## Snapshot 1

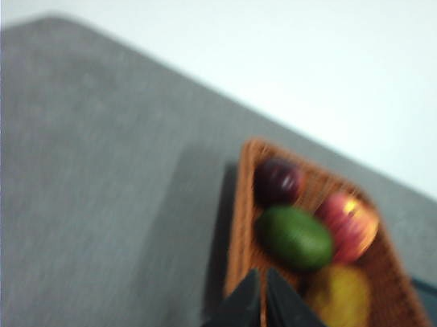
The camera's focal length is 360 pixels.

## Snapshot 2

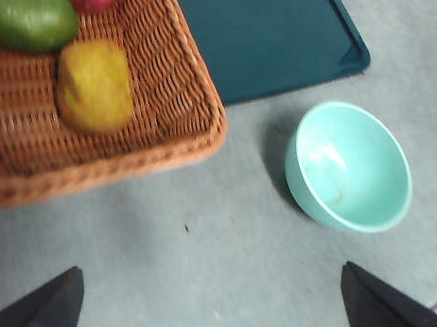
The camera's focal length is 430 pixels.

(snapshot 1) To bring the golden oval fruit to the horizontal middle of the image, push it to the left.
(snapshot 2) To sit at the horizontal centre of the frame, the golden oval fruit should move right.
